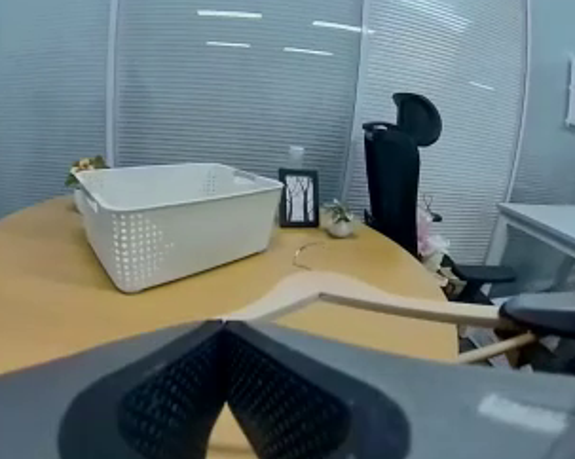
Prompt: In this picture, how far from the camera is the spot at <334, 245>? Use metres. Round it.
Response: 0.68 metres.

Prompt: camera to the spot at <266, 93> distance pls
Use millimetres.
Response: 1088 millimetres.

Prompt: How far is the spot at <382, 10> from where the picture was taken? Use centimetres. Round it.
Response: 104 centimetres.

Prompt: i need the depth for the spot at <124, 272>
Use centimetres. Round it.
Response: 36 centimetres.

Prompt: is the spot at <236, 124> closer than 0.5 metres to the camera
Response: Nope.

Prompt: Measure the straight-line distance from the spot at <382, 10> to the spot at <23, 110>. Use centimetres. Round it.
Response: 169 centimetres.

